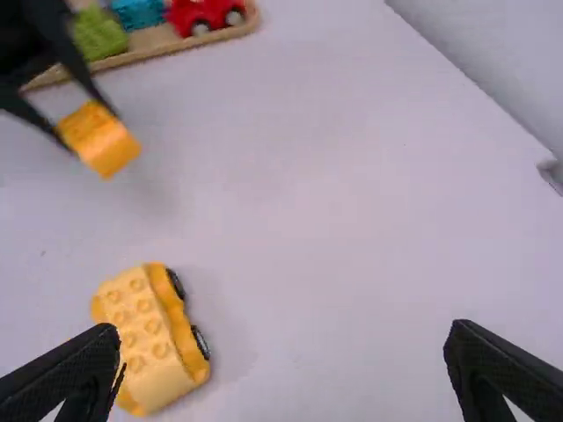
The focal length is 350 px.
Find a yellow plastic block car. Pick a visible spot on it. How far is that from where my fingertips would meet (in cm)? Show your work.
Where the fingertips would meet: pixel (285, 341), depth: about 9.5 cm
Yellow plastic block car: pixel (164, 351), depth: about 20.8 cm
Ahead = object depth - fingertip depth = 20.8 - 9.5 = 11.3 cm
Right of the fingertips: about -7.2 cm
Down from the fingertips: about 4.8 cm
Total distance = sqrt(ahead^2 + right^2 + down^2) = sqrt(11.3^2 + (-7.2)^2 + 4.8^2) = 14.2 cm
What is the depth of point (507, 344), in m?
0.075
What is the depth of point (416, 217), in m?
0.300
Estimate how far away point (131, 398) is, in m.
0.212
